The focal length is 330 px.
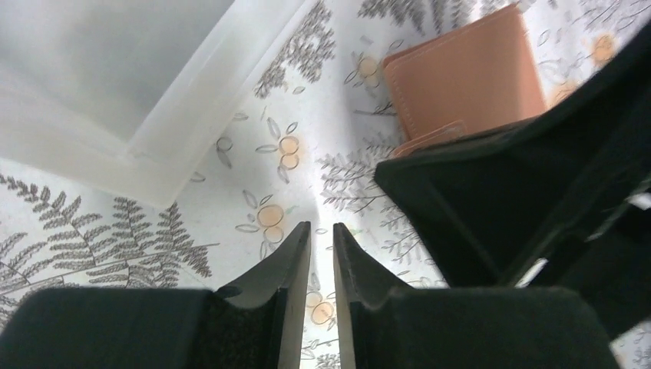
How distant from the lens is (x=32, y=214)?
137 millimetres

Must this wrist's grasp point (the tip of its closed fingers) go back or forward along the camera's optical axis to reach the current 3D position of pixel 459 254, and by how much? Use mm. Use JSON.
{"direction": "back", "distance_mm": 22}

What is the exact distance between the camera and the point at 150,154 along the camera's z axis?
0.109 m

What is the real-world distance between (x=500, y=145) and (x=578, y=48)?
0.190m

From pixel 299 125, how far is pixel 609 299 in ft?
0.445

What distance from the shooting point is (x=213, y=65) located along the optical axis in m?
0.116

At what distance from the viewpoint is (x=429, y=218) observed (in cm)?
13.8

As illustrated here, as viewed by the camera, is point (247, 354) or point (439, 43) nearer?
point (247, 354)

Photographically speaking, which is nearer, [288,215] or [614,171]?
[614,171]

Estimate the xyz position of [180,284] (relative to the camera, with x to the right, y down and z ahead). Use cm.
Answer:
(-7.0, 4.6, 15.6)

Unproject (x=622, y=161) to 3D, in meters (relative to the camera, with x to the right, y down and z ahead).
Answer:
(0.064, -0.006, 0.070)

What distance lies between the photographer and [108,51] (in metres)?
0.142

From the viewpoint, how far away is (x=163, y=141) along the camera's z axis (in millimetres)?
112

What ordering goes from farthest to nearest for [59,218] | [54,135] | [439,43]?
1. [439,43]
2. [59,218]
3. [54,135]

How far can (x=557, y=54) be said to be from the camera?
218mm

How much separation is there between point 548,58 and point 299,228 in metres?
0.204

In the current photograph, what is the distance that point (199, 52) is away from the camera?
112 mm

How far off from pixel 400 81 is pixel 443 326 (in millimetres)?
157

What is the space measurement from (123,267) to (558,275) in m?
0.170

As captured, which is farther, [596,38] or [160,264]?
[596,38]

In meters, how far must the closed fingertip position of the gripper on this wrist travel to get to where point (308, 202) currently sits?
0.027

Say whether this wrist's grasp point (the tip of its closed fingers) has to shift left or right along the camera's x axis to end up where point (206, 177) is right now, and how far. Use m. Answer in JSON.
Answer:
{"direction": "left", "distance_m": 0.055}

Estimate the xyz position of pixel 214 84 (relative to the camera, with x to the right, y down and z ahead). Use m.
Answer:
(-0.041, -0.038, 0.120)

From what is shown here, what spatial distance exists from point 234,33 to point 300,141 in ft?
0.210

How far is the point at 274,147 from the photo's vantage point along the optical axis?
16.6 centimetres

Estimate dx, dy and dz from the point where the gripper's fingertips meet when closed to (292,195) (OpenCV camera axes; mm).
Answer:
(-16, -15, 21)

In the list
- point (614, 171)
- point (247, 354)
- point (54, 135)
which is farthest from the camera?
point (54, 135)
